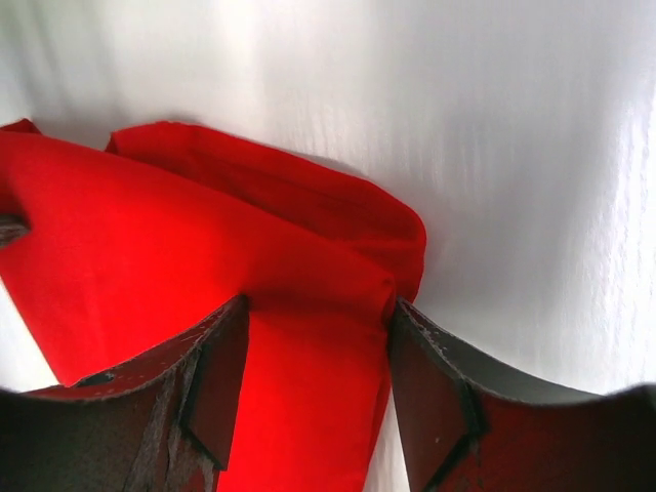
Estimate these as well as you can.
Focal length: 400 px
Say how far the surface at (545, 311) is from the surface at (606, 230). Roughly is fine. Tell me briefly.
3cm
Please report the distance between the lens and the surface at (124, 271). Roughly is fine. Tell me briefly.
The surface at (124, 271) sits about 18cm away.
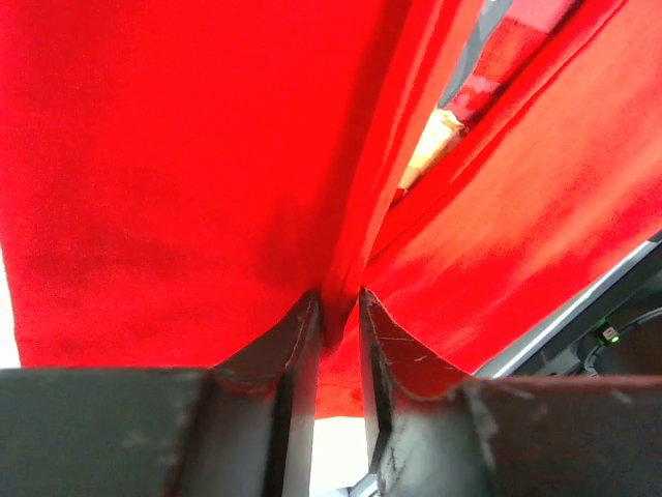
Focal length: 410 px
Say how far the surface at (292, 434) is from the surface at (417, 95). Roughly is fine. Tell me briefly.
8cm
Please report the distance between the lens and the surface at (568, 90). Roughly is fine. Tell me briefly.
The surface at (568, 90) sits about 12cm away.
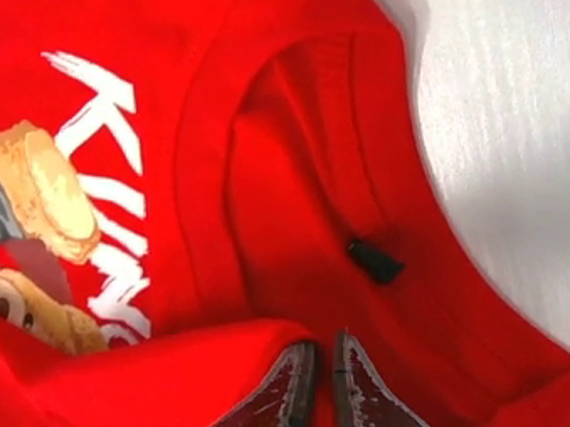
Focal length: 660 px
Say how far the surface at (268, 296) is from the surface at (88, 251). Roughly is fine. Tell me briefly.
10cm
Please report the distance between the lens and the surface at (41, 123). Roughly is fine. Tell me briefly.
The surface at (41, 123) sits about 27cm away.
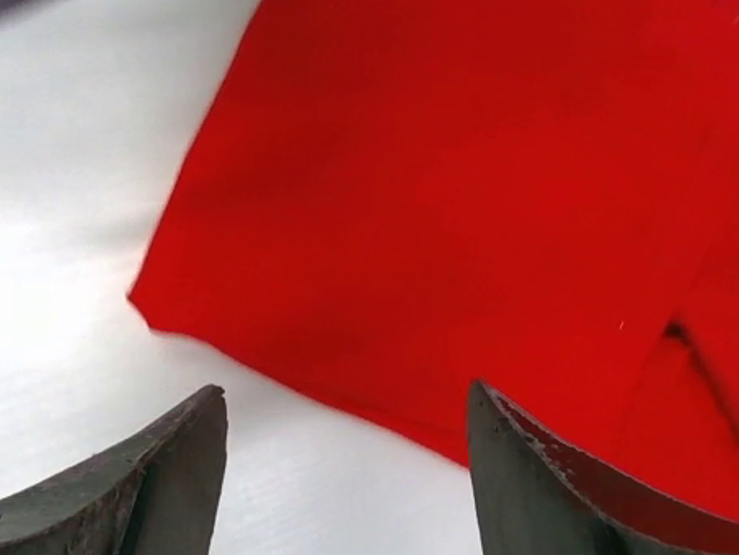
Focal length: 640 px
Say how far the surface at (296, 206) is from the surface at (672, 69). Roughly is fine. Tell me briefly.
18cm
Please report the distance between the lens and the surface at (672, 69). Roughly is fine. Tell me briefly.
The surface at (672, 69) sits about 29cm away.
